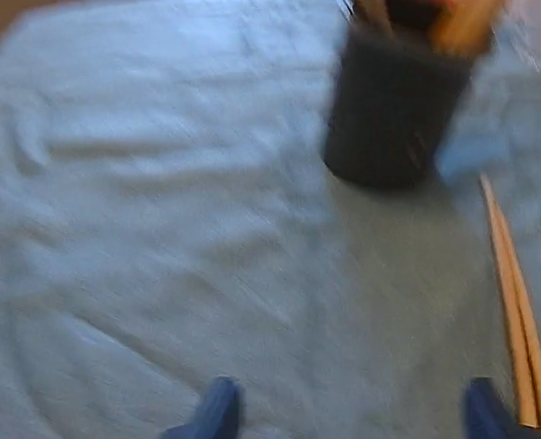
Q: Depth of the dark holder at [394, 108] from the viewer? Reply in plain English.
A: Somewhere near 211 millimeters.
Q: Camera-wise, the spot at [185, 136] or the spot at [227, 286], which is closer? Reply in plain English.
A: I'd say the spot at [227, 286].
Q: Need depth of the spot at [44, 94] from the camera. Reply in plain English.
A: 324 millimeters or so.
